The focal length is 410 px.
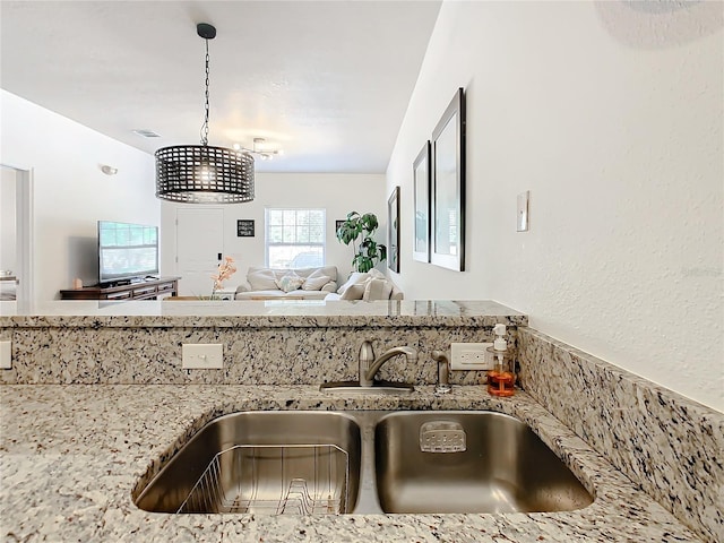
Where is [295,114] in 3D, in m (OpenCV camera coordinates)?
(-0.72, -1.71, 4.47)

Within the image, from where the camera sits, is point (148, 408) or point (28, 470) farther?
point (148, 408)

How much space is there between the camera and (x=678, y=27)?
2.06 feet

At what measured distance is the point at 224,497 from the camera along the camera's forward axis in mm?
985

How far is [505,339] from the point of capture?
1130mm

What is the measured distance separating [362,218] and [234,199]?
147 inches

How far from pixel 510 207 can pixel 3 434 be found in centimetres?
144

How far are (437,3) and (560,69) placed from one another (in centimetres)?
185

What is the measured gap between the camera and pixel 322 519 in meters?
0.59

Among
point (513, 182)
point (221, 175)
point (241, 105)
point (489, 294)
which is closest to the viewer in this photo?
point (513, 182)

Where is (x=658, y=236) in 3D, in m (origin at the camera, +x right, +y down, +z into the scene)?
(0.49, -0.06, 0.67)

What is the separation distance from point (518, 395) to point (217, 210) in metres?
7.30

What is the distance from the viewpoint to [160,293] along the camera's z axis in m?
6.20

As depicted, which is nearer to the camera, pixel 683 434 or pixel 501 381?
pixel 683 434

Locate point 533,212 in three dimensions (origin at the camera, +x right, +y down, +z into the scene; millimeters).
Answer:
(492, -170, 1173)

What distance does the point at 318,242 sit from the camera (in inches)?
307

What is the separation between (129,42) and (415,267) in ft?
9.24

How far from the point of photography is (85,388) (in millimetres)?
1116

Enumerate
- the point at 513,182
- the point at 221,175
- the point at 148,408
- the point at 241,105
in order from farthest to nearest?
the point at 241,105
the point at 221,175
the point at 513,182
the point at 148,408

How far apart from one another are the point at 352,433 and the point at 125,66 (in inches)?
143

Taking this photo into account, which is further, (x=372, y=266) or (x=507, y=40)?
(x=372, y=266)

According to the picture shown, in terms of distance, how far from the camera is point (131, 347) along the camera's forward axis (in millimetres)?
1156

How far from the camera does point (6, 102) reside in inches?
154
